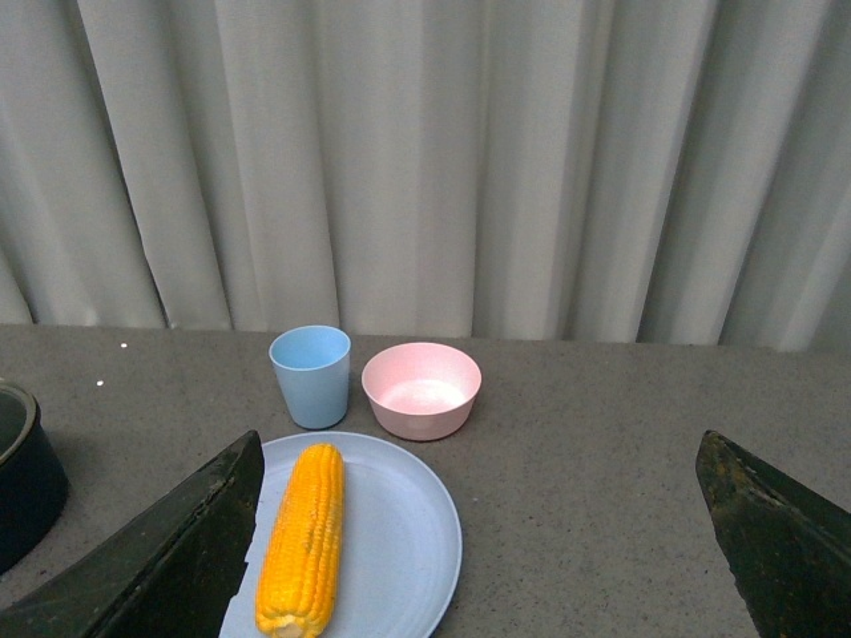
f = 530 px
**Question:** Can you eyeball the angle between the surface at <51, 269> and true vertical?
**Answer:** 2°.

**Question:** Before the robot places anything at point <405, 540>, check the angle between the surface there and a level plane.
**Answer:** 4°.

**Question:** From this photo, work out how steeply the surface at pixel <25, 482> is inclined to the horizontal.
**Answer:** 85°.

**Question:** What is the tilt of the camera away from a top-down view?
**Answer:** 60°.

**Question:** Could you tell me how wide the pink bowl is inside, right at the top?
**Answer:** 4.3 inches.

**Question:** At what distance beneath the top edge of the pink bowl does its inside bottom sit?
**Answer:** 1.6 inches.

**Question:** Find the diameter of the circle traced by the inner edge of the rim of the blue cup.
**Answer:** 2.8 inches.

